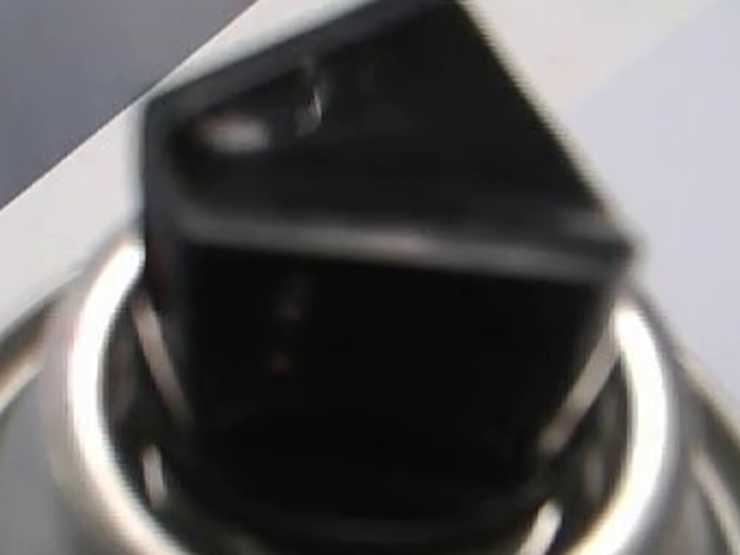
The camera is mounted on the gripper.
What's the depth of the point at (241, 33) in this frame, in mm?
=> ~441 millimeters.
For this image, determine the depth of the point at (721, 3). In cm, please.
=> ~35.6 centimeters.
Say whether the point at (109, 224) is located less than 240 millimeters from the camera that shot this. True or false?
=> False.
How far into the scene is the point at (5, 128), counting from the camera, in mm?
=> ~587 millimeters.
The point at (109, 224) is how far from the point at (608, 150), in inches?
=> ~7.4 inches.
